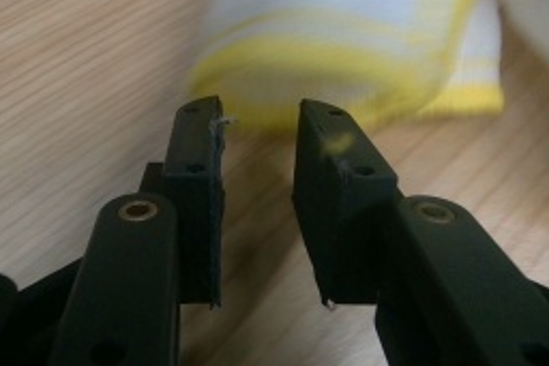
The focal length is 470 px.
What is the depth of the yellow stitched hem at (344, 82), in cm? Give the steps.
Actual span ~ 5.6 cm
Endpoints: (191, 82), (440, 82)
Span in the image = 440 - 191 = 249 px
Depth = focal length * actual span / span in the image = 470 * 5.6 / 249 = 10.6 cm
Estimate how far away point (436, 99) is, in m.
0.109
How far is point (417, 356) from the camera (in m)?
0.062
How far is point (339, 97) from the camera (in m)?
0.101
